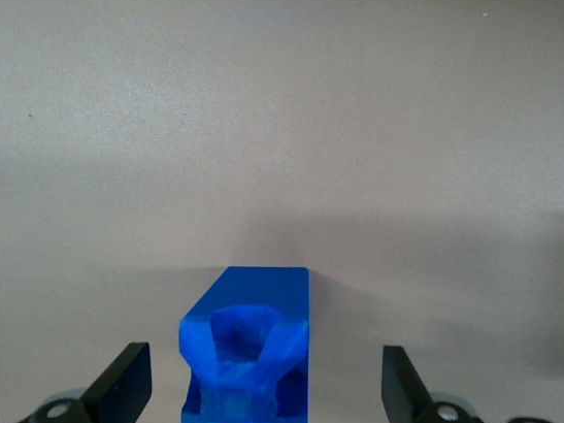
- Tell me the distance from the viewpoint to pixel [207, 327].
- 5.4 inches.
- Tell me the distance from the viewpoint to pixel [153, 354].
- 8.8 inches.
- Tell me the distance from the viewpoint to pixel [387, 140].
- 8.2 inches.
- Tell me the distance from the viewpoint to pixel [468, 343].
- 8.4 inches.
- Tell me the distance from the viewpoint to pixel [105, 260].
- 8.7 inches.
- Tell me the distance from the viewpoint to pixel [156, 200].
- 8.6 inches.
